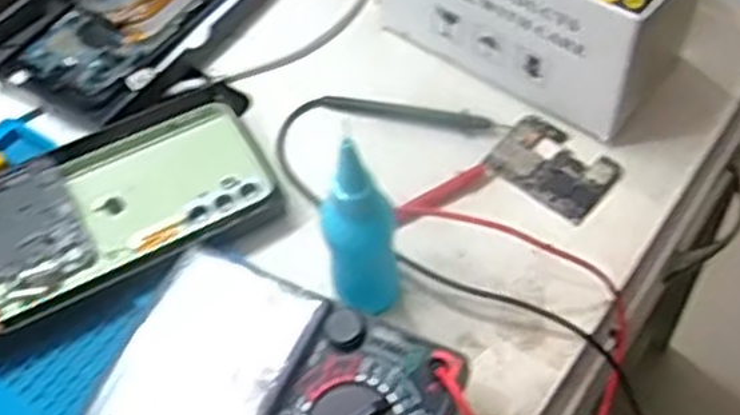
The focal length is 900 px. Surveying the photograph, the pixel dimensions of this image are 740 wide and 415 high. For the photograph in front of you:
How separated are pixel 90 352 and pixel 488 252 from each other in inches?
8.30

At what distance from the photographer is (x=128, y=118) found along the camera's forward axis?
533 mm

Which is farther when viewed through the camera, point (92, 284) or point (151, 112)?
point (151, 112)

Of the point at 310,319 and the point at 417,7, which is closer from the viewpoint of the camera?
the point at 310,319

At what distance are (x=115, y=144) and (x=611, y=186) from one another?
11.18 inches

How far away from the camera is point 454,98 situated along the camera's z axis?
56.1 cm

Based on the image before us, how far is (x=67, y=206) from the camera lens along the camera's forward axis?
0.496 m

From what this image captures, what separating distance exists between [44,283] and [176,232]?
0.069 meters

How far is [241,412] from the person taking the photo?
0.410 metres

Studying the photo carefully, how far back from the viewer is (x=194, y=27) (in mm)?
578

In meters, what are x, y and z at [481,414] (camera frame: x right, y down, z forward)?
(0.054, 0.099, 0.443)

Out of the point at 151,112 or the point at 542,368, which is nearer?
the point at 542,368

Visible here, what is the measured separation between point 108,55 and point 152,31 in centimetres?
3.2

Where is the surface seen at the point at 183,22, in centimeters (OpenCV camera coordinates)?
(-12.0, -12.1, 57.9)

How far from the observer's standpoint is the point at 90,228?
0.493 metres

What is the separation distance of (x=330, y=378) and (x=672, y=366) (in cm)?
92.3

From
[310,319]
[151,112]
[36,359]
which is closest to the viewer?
[310,319]

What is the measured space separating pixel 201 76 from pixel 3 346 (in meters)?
0.196

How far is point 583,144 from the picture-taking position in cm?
52.1

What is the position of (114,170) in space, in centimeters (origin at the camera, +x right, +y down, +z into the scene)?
(-14.3, -2.2, 51.3)

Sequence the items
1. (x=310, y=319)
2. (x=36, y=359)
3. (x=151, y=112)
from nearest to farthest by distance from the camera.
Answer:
(x=310, y=319), (x=36, y=359), (x=151, y=112)

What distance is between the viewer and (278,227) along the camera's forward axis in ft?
1.655

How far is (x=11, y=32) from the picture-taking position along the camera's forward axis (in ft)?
2.000
